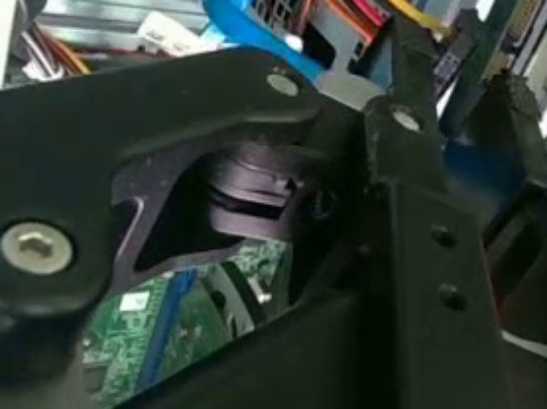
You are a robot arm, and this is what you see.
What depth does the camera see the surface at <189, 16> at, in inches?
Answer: 13.0
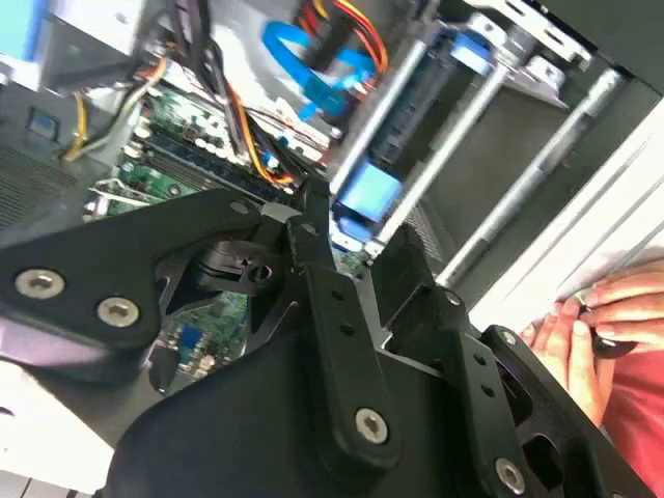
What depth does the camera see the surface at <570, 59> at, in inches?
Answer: 7.1
